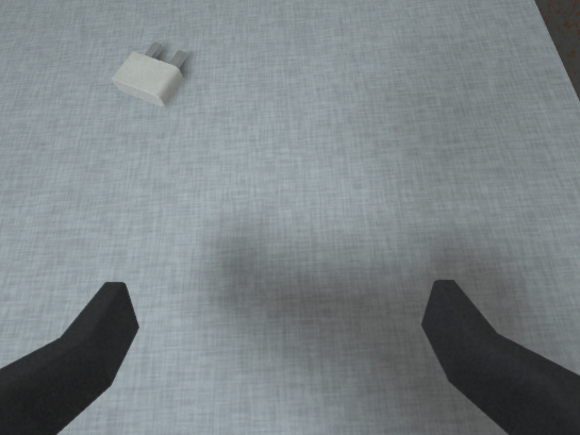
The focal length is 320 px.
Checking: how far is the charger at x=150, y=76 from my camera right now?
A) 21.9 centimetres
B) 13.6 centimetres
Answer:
A
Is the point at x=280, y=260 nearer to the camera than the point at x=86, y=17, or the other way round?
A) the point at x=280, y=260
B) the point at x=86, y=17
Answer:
A
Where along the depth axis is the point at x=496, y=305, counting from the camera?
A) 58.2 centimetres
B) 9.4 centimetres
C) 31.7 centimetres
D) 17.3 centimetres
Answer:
D
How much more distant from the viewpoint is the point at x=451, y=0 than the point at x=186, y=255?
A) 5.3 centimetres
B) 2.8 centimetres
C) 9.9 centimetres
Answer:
A
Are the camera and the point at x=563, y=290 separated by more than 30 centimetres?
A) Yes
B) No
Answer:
B
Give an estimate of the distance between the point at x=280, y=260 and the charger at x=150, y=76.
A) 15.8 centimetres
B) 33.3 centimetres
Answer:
A
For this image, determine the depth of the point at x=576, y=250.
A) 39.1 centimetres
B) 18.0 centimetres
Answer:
B
